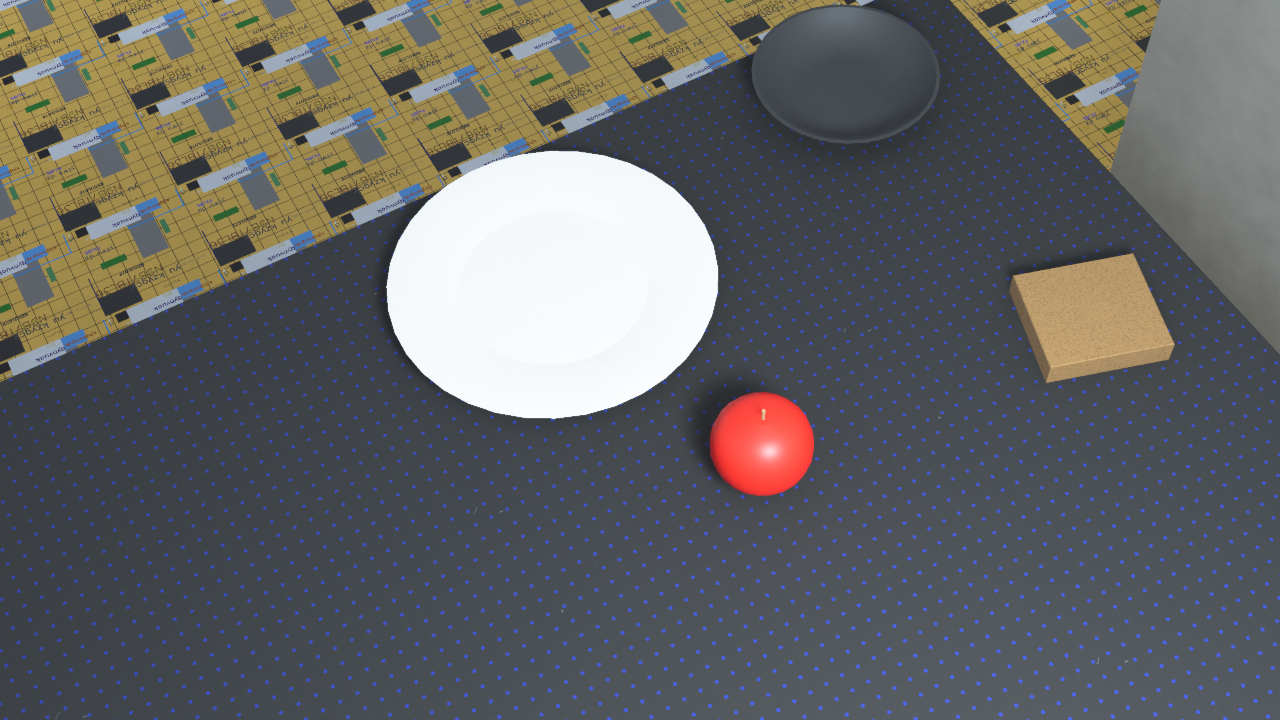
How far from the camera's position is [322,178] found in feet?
8.168

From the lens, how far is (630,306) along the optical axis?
1349 mm

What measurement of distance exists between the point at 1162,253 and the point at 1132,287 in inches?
2.48

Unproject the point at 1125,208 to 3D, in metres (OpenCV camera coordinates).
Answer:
(0.383, -0.120, 1.394)

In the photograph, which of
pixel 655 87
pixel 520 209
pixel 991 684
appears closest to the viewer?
pixel 991 684

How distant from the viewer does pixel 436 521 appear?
1.255 meters

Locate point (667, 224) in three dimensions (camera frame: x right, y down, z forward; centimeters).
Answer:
(2.2, -10.6, 138.3)

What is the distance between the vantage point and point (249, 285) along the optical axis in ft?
4.515

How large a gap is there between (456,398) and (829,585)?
1.018 feet

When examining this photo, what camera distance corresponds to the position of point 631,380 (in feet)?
4.269

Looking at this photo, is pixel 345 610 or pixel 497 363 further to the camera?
pixel 497 363

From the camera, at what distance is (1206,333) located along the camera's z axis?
132.5cm

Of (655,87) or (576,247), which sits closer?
(576,247)

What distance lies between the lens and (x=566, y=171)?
1.415 m

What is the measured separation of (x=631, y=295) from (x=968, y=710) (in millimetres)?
406

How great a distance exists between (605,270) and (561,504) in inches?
8.13

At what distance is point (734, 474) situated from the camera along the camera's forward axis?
122.1cm
